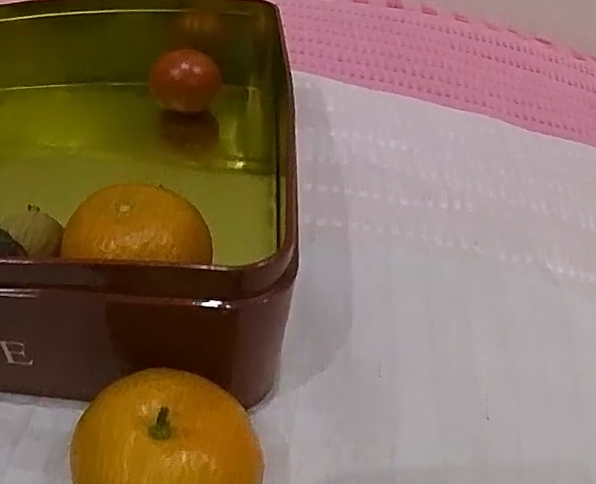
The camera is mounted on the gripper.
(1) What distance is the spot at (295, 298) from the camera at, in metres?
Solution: 0.171 metres
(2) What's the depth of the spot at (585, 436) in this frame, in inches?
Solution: 6.0 inches
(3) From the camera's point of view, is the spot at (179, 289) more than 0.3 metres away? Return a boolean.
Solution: false
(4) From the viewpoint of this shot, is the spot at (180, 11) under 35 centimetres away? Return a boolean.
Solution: true
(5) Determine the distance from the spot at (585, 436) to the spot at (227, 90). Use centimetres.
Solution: 20.7 centimetres
